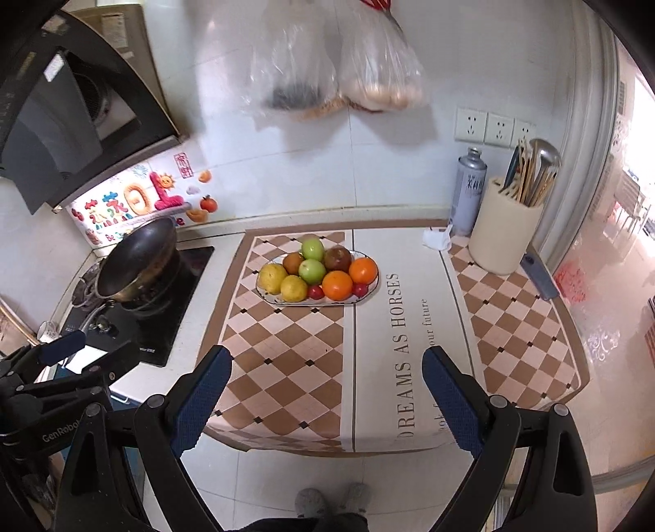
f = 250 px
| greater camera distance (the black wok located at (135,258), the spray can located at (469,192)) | The black wok. |
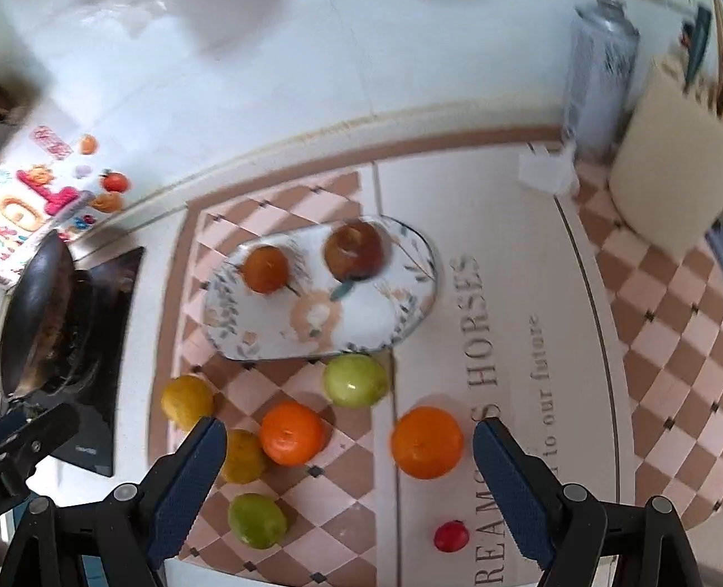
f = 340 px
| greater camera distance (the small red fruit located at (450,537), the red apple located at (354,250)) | The red apple. |
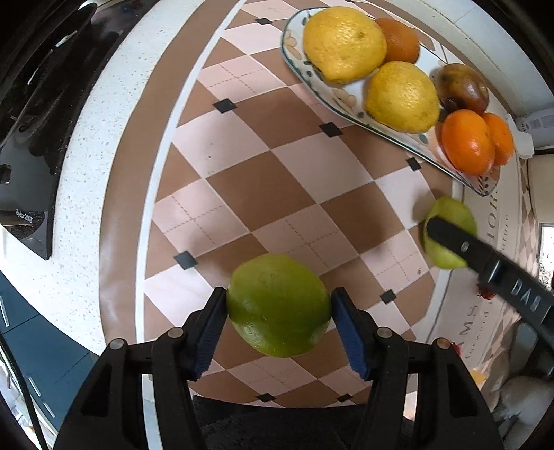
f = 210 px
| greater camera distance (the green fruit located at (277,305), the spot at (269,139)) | The spot at (269,139). |
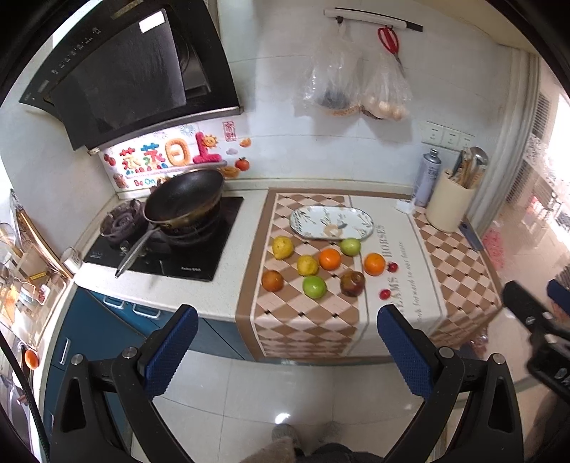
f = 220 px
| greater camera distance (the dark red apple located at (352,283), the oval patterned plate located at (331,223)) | The oval patterned plate. |
